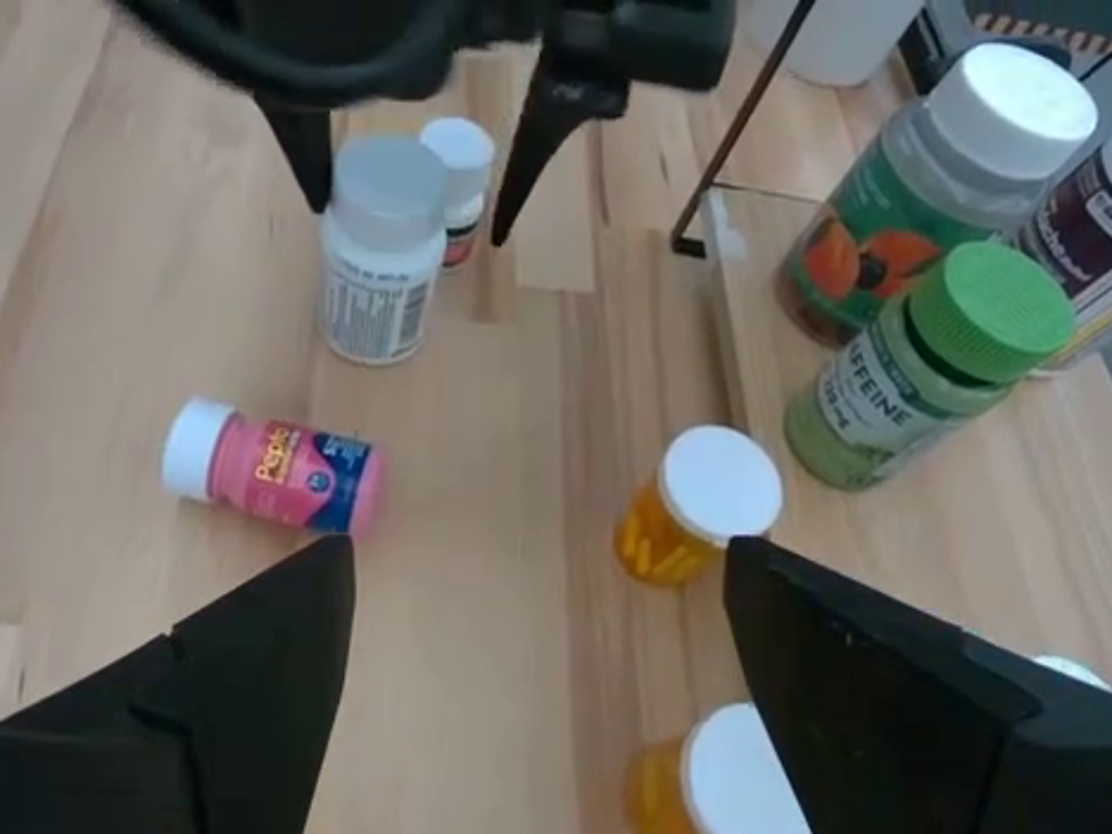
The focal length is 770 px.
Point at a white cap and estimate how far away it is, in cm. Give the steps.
Location: (1013, 110)
Endpoints: (959, 59), (1064, 163)
Span in the image = sqrt((1064 - 959)**2 + (163 - 59)**2) = 148 px
True span ~ 5.0 cm
Distance = focal length * true span / span in the image = 770 * 5.0 / 148 = 26.0 cm
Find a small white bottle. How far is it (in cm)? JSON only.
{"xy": [378, 226], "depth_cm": 28.1}
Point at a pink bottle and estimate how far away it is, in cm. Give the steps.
Location: (295, 474)
Endpoints: (167, 440), (375, 497)
Span in the image = sqrt((375 - 167)**2 + (497 - 440)**2) = 216 px
True span ~ 7.8 cm
Distance = focal length * true span / span in the image = 770 * 7.8 / 216 = 27.8 cm
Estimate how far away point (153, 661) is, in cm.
6.8
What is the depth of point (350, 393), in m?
0.34
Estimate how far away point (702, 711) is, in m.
0.30
